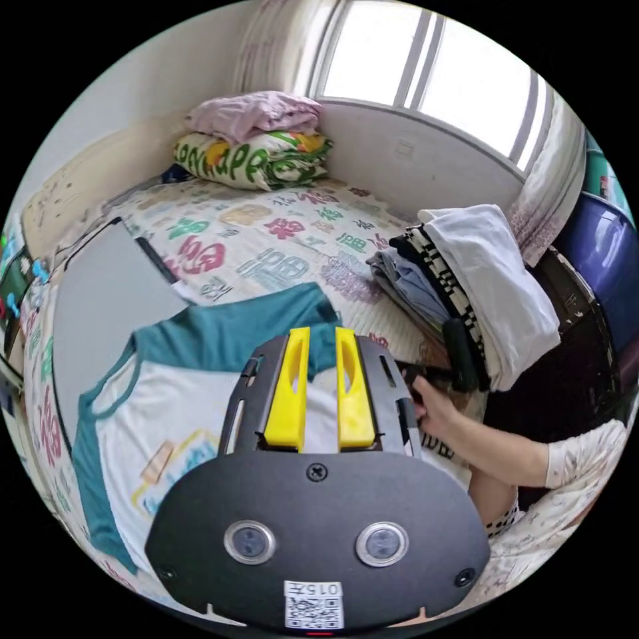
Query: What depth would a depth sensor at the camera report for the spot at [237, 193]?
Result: about 84.6 centimeters
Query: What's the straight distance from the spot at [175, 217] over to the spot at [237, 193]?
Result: about 38.3 centimeters
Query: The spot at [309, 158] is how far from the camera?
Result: about 91.2 centimeters
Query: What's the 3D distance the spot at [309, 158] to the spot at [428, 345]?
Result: about 126.7 centimeters
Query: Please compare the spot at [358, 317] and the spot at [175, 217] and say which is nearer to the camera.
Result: the spot at [358, 317]
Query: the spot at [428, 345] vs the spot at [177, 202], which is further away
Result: the spot at [177, 202]
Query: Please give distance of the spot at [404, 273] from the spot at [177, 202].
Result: about 123.1 centimeters
